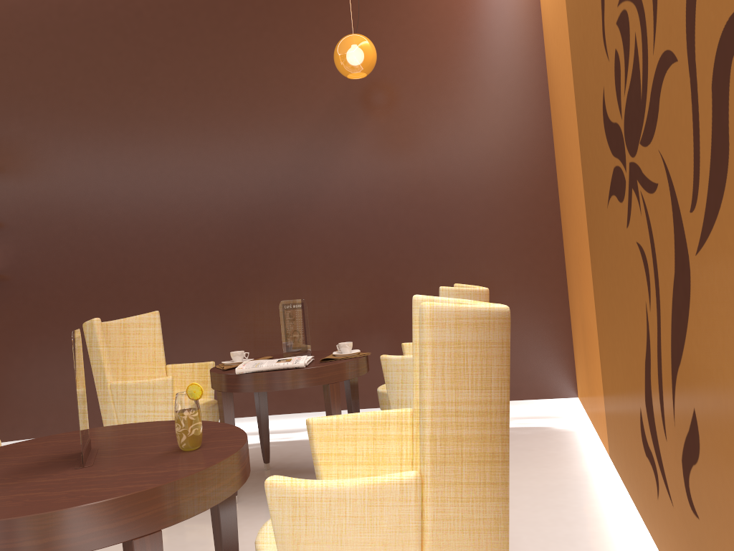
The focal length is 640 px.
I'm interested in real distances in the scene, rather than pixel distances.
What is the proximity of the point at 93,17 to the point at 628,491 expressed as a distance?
16.6 ft

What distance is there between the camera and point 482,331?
1.33 meters

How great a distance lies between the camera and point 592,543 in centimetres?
243

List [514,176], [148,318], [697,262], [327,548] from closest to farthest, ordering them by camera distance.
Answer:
[327,548] → [697,262] → [148,318] → [514,176]

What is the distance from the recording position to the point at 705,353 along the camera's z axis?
1.36 metres

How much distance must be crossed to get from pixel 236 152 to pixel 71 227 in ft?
4.72

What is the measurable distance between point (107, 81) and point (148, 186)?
0.90 meters

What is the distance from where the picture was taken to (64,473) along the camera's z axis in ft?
4.97

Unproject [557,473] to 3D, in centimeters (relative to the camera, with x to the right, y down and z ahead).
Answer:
(99, 102, 329)

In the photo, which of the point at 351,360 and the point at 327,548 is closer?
the point at 327,548

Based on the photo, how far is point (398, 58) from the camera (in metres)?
4.89

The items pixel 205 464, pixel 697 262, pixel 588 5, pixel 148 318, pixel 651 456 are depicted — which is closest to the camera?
pixel 697 262

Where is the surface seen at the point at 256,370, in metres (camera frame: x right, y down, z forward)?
(-0.54, 0.47, 3.12)

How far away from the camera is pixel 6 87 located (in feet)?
16.4

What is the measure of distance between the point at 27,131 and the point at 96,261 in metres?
1.15

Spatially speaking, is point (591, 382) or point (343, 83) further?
point (343, 83)

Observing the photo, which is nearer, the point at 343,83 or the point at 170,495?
the point at 170,495

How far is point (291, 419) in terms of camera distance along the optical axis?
5113mm

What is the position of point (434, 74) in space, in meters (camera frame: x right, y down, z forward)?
(0.52, -1.53, 4.84)

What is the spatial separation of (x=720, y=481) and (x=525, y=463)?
2.24 metres

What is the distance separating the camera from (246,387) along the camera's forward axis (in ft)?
10.3

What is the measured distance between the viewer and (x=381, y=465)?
6.25 feet

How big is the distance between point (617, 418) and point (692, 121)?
178 centimetres
